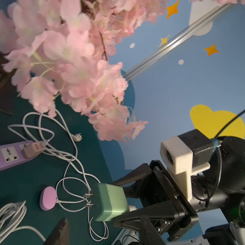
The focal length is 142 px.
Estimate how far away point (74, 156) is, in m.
0.60
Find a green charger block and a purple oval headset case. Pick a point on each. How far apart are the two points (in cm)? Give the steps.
Green charger block: at (109, 202), depth: about 17.2 cm
Purple oval headset case: at (47, 198), depth: about 39.2 cm
Gap in the image plane: about 18.2 cm
Depth gap = 39.2 - 17.2 = 22.0 cm
Total distance = sqrt(gap in the image plane^2 + depth gap^2) = sqrt(18.2^2 + 22.0^2) = 28.6 cm
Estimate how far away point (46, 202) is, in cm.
38.5
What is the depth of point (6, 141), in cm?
38.1
